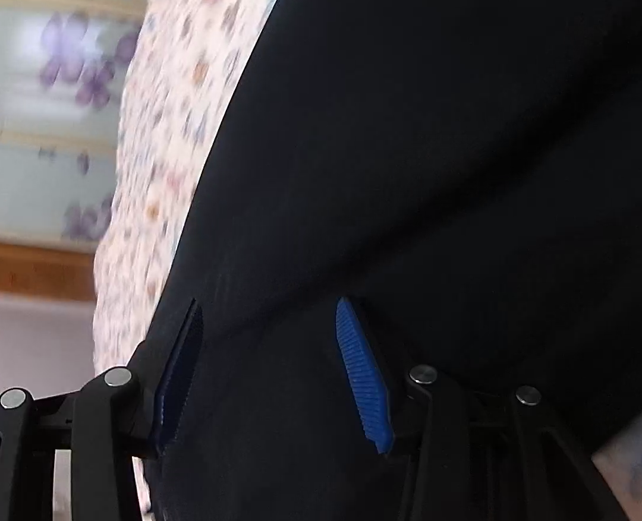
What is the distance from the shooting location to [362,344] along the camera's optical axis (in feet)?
0.321

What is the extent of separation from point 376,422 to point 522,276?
5.4 centimetres

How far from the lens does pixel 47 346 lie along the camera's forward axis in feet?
8.527

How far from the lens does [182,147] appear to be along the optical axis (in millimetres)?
346

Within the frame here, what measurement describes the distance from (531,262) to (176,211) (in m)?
0.338

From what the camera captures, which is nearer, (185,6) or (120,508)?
(120,508)

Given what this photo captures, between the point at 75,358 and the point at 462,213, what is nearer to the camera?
the point at 462,213

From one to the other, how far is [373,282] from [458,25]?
9.3 centimetres

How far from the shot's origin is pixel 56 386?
2.355m

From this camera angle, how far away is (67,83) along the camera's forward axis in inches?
59.73

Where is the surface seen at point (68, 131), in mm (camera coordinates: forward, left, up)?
(1690, 1480, 732)

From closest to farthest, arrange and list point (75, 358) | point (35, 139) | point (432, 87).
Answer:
point (432, 87)
point (35, 139)
point (75, 358)

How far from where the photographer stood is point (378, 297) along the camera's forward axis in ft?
0.418

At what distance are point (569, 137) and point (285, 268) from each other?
0.120 m

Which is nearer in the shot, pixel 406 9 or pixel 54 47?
pixel 406 9

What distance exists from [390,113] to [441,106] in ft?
0.067

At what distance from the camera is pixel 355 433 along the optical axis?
0.423ft

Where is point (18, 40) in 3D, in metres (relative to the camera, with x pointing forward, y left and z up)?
(1.203, 1.617, 1.161)

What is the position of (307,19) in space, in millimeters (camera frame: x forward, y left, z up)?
(133, 3, 102)

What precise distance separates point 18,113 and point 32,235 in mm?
893

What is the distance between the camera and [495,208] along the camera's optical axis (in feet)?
0.319

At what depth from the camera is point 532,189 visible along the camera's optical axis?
8.8cm

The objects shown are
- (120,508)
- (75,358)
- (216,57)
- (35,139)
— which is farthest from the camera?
(75,358)
